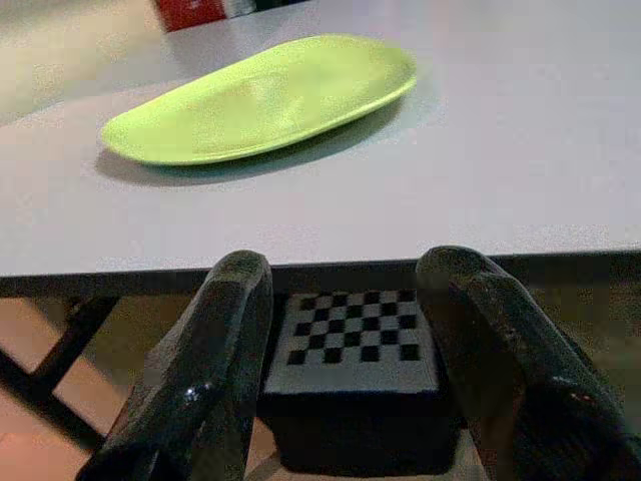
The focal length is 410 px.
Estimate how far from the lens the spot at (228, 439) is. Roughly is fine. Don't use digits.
Sixty-four millimetres.
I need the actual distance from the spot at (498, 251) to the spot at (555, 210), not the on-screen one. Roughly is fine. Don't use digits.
Thirty-six millimetres.
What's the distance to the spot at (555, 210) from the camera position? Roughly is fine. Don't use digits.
One hundred seventy-six millimetres.
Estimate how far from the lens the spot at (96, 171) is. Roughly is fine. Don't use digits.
Three hundred five millimetres.
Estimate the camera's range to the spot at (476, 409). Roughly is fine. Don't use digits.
Seventy-four millimetres.
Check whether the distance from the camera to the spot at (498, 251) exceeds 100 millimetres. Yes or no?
Yes.
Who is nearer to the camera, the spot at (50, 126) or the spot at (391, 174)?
The spot at (391, 174).
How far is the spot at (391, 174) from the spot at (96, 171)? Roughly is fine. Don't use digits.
Two hundred twenty-four millimetres.
